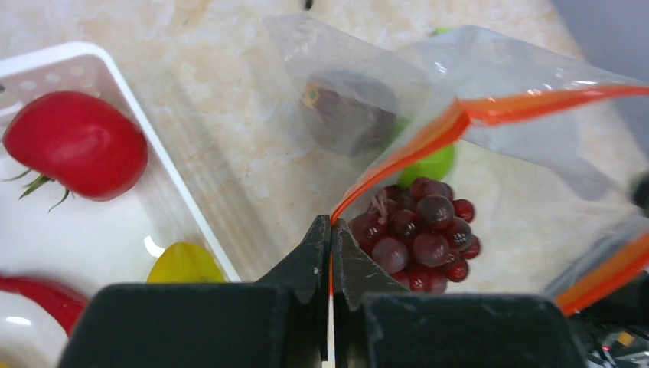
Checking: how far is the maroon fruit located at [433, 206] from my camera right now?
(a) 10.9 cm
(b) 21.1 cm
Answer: (b)
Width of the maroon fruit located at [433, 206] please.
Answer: 2.2 cm
